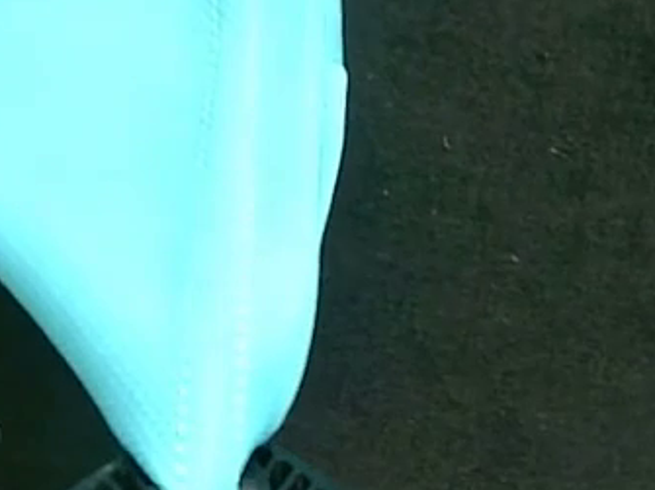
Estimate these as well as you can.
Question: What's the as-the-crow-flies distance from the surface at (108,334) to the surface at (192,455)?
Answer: 2.2 centimeters

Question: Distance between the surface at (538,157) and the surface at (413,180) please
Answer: 2.9 centimeters

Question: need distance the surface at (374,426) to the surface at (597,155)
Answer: 8.1 centimeters

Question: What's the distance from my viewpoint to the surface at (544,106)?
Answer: 20.9 centimeters

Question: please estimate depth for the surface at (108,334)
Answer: 12.5 centimeters

